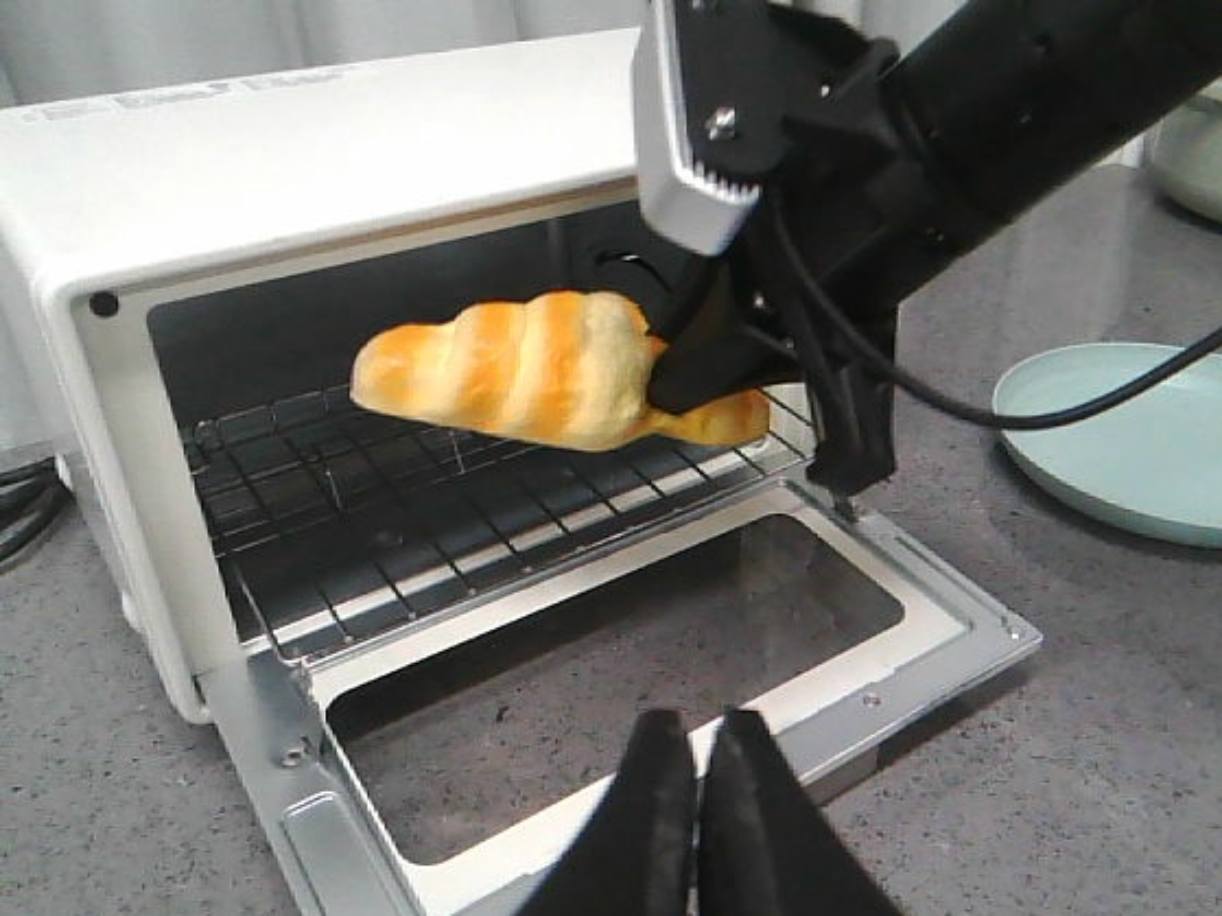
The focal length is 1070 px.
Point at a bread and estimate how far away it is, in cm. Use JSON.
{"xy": [551, 370], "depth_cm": 35.4}
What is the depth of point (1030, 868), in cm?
38.4
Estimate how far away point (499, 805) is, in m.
0.402
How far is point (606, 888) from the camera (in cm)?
7.8
